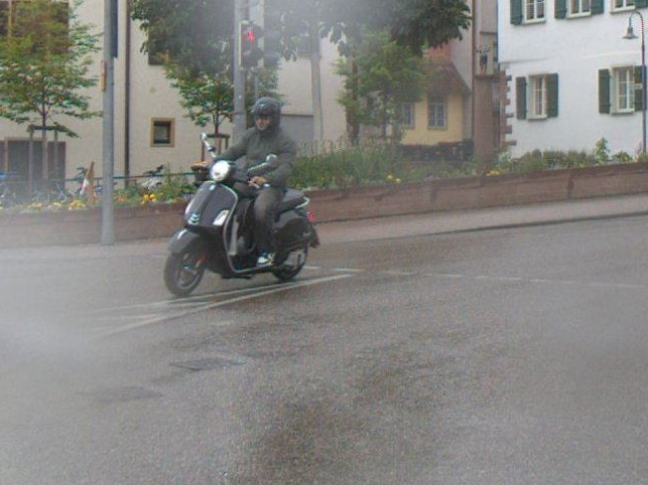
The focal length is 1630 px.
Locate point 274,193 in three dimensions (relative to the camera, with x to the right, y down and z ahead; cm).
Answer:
(-46, -43, 1490)

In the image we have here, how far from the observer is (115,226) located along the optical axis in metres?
22.5

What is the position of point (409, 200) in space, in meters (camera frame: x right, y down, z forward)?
(1.28, -0.61, 24.46)

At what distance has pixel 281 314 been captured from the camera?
12.0m

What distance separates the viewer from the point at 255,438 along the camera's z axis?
290 inches

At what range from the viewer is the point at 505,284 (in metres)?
13.1

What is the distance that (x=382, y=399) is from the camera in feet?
27.4

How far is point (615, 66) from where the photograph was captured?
4991cm

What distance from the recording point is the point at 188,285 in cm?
1442

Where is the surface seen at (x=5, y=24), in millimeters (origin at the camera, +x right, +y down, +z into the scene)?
(-7817, -5101, 39584)

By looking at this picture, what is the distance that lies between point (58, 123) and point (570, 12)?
1886cm

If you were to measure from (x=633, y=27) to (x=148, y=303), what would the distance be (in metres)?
36.4

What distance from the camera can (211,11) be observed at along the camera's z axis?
2663cm

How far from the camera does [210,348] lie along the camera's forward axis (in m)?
10.2

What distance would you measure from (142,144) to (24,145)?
4.96 metres

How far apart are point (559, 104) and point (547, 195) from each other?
27092mm

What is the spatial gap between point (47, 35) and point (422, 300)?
26157mm
